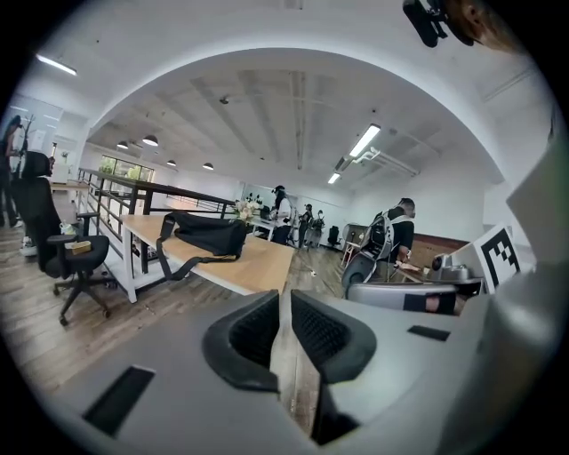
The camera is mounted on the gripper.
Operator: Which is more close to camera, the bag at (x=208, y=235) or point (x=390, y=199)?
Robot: bag at (x=208, y=235)
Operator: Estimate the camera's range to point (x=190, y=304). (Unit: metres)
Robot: 1.028
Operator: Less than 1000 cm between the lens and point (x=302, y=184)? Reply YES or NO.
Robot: YES
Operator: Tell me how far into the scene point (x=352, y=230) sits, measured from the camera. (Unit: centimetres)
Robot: 465.2
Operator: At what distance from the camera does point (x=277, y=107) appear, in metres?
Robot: 2.676
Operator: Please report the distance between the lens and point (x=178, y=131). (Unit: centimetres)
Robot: 373.8
